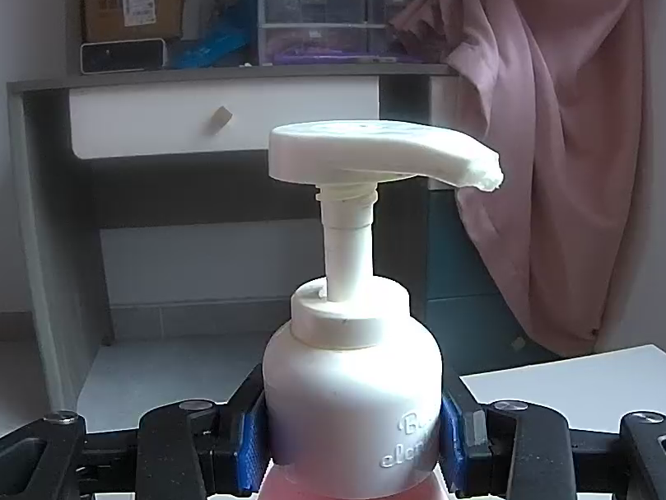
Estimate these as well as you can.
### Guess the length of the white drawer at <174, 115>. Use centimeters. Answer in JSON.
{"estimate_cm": 61.2}

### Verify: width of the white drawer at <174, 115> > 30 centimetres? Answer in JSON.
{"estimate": false}

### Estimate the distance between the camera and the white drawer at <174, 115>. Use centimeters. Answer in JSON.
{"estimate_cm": 116.5}

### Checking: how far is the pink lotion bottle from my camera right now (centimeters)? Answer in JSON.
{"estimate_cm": 10.8}

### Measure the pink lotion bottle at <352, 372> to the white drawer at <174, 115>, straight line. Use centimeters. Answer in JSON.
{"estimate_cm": 113.3}

